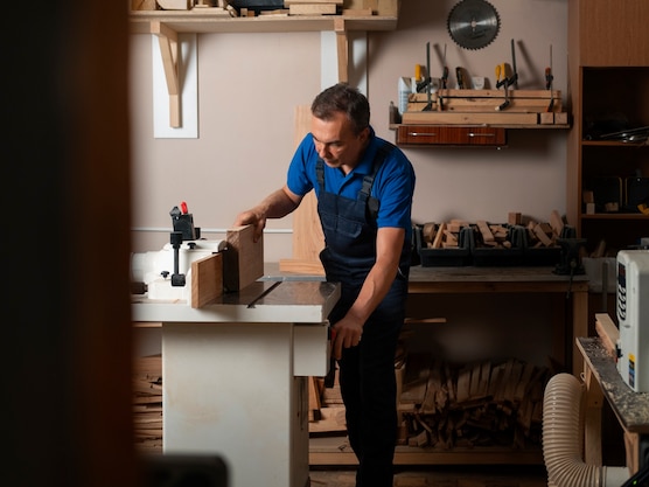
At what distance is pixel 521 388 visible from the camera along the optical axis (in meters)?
4.22

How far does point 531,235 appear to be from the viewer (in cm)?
442

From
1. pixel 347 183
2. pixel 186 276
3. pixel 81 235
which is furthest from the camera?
pixel 347 183

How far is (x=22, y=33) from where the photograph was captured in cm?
33

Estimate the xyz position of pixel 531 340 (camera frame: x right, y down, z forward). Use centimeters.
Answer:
(115, 54, 478)

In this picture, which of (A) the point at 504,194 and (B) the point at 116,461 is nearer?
(B) the point at 116,461

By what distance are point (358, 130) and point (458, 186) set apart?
1.73 meters

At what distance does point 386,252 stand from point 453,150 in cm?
185

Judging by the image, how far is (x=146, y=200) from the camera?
482 cm

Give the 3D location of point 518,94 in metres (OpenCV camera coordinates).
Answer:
(1.01, -0.78, 4.46)

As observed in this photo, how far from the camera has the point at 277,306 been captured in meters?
2.53

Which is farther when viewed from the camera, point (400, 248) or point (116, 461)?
point (400, 248)

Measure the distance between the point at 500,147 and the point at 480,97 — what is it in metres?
0.32

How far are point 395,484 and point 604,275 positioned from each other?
55.7 inches

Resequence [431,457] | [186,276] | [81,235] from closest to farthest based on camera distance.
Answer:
[81,235] < [186,276] < [431,457]

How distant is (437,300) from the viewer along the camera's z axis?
15.7ft

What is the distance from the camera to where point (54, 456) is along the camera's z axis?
348 mm

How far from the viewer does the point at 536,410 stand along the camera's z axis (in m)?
4.12

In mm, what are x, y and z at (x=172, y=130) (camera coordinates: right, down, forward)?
(-849, -632, 4814)

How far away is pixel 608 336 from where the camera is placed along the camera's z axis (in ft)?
8.37

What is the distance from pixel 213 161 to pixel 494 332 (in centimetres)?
184

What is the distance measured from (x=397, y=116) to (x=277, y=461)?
7.82 ft

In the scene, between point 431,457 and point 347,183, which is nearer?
point 347,183
